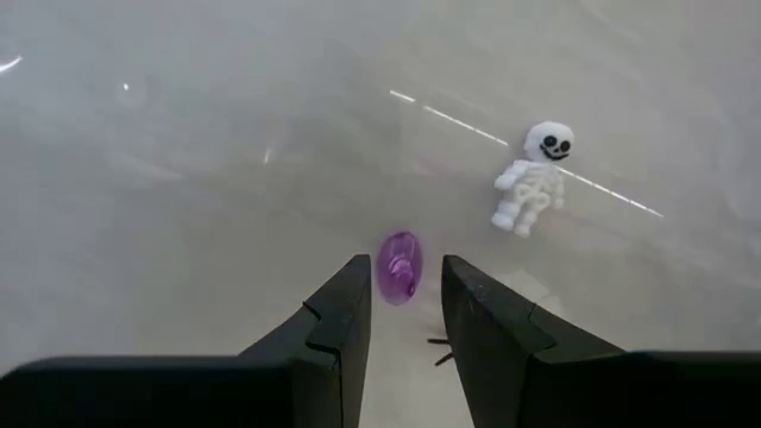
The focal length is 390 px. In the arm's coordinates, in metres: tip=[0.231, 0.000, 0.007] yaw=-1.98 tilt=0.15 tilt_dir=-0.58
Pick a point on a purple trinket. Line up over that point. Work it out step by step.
Purple trinket: at (400, 264)
Going straight down, the gripper lands at: (410, 261)
Gap right in the picture ≈ -0.003 m
Gap up in the picture ≈ 0.000 m
Picture right, in the arm's axes = (cos(yaw), sin(yaw)) = (cos(-1.98), sin(-1.98)) = (-0.398, -0.917)
Picture up, in the arm's axes = (-sin(yaw), cos(yaw)) = (0.917, -0.398)
Move = gap right × picture right + gap up × picture up = -0.003 × (-0.398, -0.917) + 0.000 × (0.917, -0.398) = (0.001, 0.003) m
Target = tip + move = (0.231, 0.000) + (0.001, 0.003) = (0.232, 0.003) m
Length of the move = √(0.001² + 0.003²) = 0.003 m
Lined up before moving (within 0.02 m)? 0.003 < 0.02, so yes
